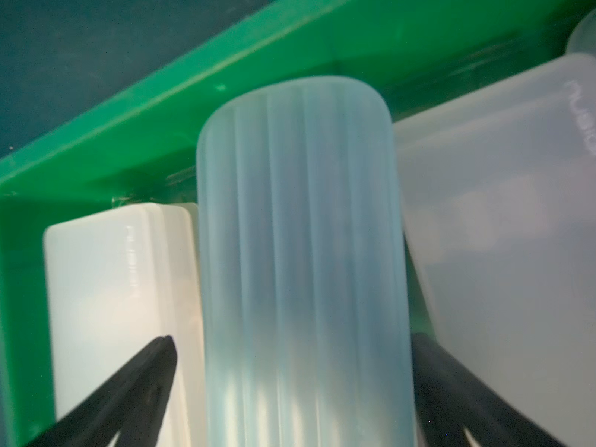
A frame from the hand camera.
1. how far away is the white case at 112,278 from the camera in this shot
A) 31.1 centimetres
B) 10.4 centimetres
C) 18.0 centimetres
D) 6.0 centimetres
B) 10.4 centimetres
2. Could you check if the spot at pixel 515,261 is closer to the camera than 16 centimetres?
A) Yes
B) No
A) Yes
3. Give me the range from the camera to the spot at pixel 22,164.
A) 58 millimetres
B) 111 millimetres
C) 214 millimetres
B) 111 millimetres
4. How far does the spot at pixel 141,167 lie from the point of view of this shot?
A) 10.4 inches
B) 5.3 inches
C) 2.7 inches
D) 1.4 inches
B) 5.3 inches
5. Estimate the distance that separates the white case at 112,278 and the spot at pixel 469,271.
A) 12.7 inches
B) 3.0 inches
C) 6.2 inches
C) 6.2 inches
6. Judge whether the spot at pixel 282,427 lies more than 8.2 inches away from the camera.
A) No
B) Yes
A) No
